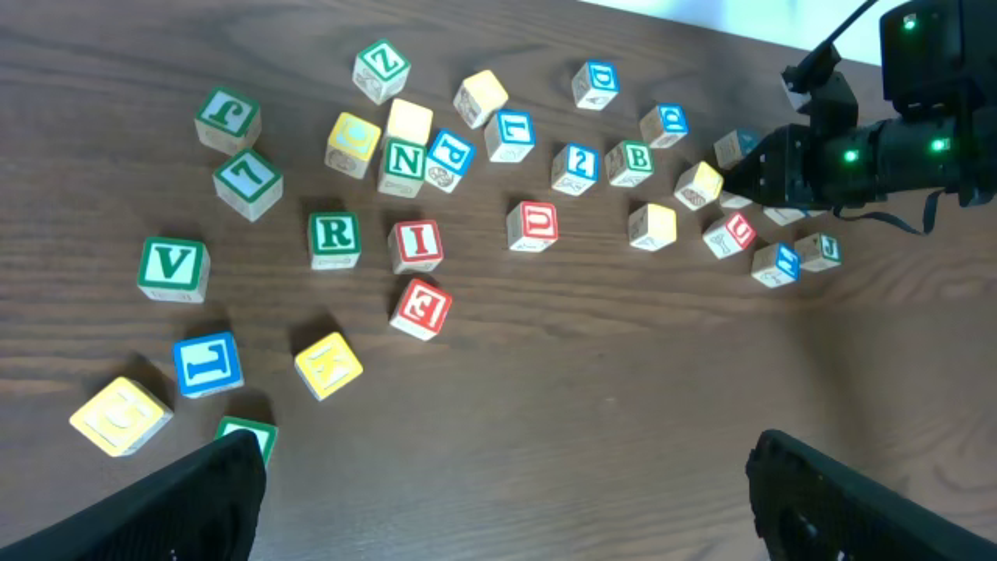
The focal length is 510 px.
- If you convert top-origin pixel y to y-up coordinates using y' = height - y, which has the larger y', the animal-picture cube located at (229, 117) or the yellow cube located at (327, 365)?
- The animal-picture cube
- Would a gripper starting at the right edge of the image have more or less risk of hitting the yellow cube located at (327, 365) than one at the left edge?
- Less
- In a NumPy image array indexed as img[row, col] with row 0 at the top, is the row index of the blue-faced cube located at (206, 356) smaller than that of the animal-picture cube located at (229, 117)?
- No
